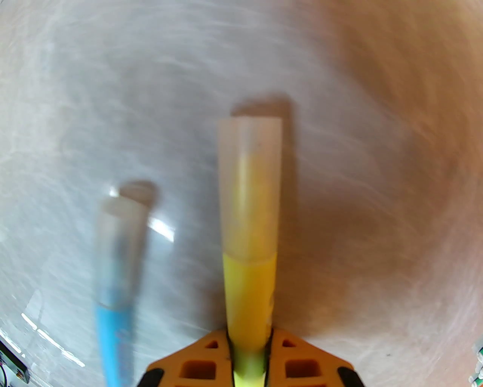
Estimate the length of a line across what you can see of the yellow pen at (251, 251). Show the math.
True span ~ 1.4 cm
Edges: (223, 251), (276, 251)
Apparent span = 276 - 223 = 53 px
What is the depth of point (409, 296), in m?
0.087
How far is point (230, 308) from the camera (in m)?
0.071
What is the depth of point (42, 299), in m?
0.091
